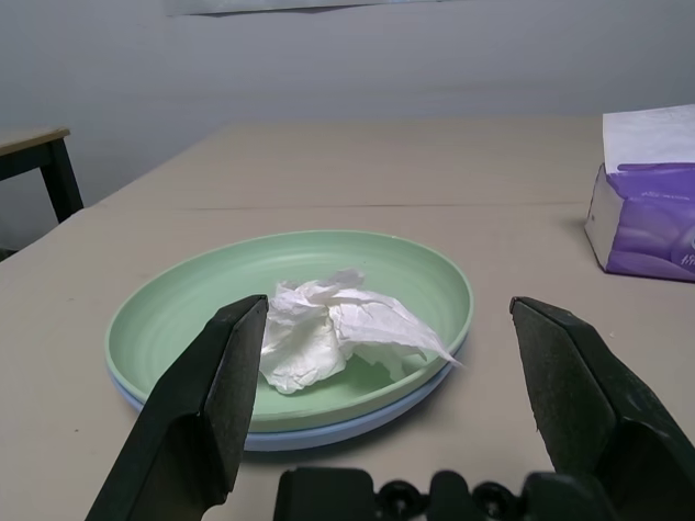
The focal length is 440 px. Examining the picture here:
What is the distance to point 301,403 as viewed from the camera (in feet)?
0.632

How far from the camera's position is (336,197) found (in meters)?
0.487

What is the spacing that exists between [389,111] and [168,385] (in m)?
1.377

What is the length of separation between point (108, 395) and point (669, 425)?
0.758ft

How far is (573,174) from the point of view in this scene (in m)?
0.538

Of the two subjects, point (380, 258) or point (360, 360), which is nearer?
point (360, 360)

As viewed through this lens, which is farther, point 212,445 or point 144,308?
point 144,308

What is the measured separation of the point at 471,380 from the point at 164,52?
1422 millimetres

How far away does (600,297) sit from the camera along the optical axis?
0.281m

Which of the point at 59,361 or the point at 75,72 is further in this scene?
the point at 75,72

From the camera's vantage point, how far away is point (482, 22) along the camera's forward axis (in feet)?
3.973

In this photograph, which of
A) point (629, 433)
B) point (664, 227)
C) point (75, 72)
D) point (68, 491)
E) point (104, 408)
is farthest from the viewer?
point (75, 72)

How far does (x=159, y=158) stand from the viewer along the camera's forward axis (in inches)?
58.12

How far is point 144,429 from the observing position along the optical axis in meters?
0.071

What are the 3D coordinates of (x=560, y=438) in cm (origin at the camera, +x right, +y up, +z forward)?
(4.5, -3.7, 8.9)

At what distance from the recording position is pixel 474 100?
132.5cm

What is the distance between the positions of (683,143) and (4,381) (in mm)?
453

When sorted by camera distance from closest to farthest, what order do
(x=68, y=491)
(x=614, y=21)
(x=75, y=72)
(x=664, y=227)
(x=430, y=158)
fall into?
(x=68, y=491) → (x=664, y=227) → (x=430, y=158) → (x=614, y=21) → (x=75, y=72)

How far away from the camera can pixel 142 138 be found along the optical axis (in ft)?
4.747

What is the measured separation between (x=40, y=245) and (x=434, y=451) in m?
0.410

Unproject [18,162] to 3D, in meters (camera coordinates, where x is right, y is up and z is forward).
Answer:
(-0.733, 0.218, 0.953)

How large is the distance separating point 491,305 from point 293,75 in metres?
1.220

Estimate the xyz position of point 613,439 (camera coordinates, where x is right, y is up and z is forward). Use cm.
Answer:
(4.5, -3.1, 7.2)
